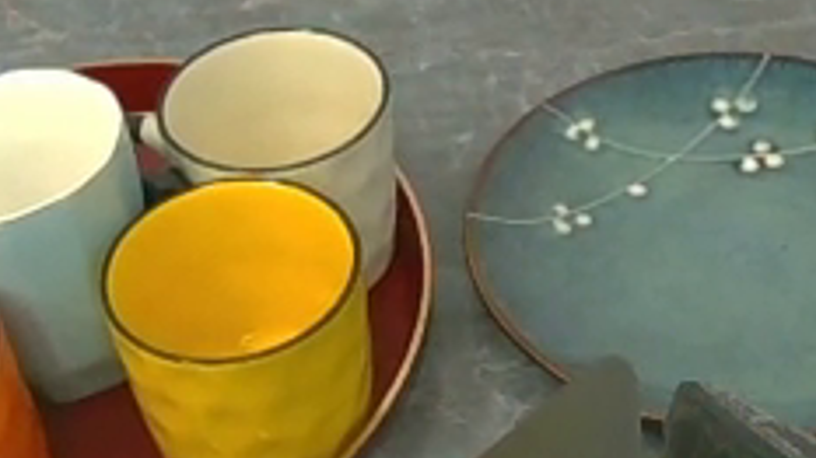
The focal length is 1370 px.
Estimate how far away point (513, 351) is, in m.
0.53
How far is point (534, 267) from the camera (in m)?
0.54
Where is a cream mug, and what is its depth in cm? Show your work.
Pixel: (271, 103)
Edges: (186, 62), (394, 179)
Size in the image = √((394 − 186)² + (179 − 62)²) = 239 px
Physical size ≈ 9.5 cm
Depth = focal length × physical size / size in the image = 1370 × 9.5 / 239 = 54.5 cm
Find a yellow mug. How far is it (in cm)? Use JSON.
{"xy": [232, 284], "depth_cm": 50.2}
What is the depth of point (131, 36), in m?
0.72
